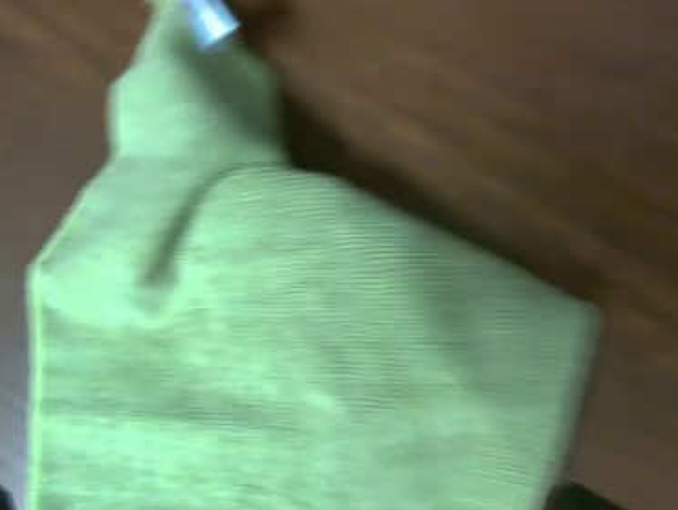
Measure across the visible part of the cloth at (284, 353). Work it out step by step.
True span ~ 22.6 cm
Edges: (32, 271), (567, 445)
Span in pixels = sqrt((567 - 32)**2 + (445 - 271)**2) = 563 px
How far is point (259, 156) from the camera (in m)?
0.226
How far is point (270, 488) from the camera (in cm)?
24.0
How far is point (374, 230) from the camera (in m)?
0.207
